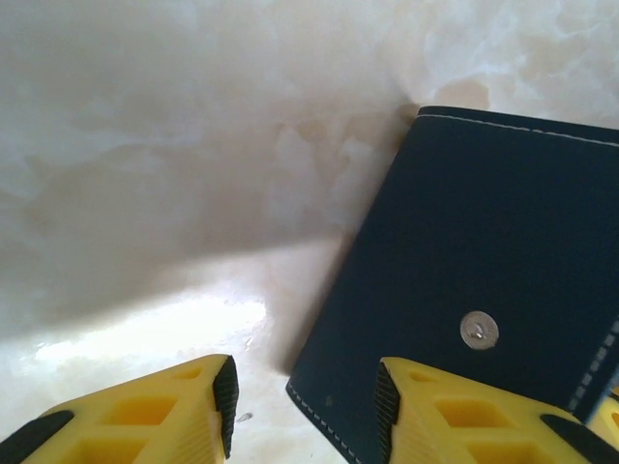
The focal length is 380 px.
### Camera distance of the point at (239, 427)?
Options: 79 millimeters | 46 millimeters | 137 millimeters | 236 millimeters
137 millimeters

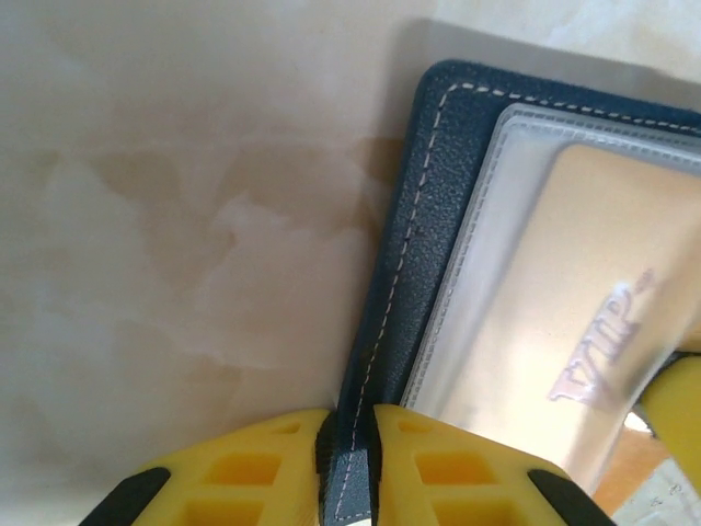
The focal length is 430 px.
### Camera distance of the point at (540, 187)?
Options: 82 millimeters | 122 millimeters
82 millimeters

